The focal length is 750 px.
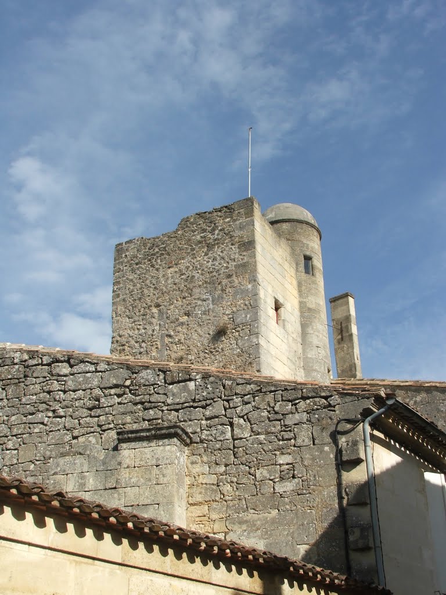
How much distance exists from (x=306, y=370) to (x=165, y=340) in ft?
9.43

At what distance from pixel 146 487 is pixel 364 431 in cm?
272

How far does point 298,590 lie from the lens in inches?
289

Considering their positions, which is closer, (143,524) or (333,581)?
(143,524)

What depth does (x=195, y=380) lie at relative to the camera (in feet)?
32.7

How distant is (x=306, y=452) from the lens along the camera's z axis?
9172 millimetres

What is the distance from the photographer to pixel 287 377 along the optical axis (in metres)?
14.0

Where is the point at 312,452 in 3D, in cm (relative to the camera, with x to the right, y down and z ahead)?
(109, 190, 914)

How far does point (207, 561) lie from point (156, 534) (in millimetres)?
728

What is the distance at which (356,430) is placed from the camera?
9.02 metres

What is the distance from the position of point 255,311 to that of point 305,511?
5.04m

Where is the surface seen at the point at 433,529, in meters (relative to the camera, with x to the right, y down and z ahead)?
(2.84, 3.12, 10.09)

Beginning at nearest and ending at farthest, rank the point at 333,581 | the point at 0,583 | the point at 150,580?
1. the point at 0,583
2. the point at 150,580
3. the point at 333,581

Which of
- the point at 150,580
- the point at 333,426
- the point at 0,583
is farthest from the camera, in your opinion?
the point at 333,426

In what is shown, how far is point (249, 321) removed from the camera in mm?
13305

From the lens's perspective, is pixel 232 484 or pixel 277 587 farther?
pixel 232 484

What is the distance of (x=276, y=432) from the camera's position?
9398 mm

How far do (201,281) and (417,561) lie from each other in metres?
6.71

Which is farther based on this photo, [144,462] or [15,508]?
[144,462]

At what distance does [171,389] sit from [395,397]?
2.91m

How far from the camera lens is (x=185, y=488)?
31.0 ft

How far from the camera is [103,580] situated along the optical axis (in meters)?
5.98

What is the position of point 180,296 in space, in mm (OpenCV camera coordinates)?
(-809, -28, 14383)
